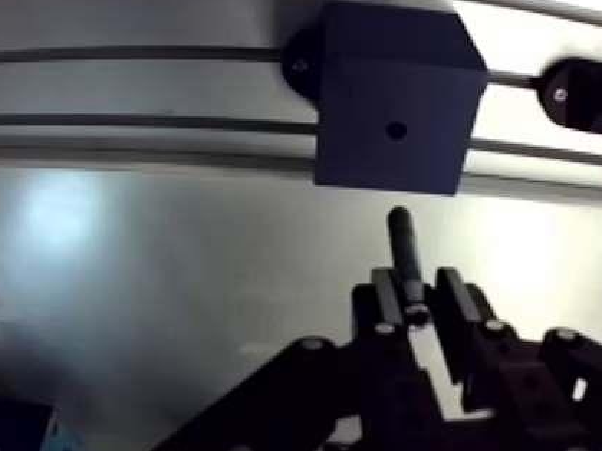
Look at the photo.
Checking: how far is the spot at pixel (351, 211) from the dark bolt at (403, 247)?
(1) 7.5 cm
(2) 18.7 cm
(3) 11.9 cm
(2)
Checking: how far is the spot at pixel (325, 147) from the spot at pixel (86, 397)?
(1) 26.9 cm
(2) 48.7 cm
(2)
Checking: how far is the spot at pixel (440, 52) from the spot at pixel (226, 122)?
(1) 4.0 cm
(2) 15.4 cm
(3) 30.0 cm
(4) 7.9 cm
(2)
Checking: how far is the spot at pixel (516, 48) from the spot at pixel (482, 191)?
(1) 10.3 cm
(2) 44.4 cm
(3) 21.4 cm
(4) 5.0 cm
(1)
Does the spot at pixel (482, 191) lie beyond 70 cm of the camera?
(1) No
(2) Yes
(1)
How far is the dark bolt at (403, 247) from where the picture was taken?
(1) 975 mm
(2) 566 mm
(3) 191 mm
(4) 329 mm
(3)
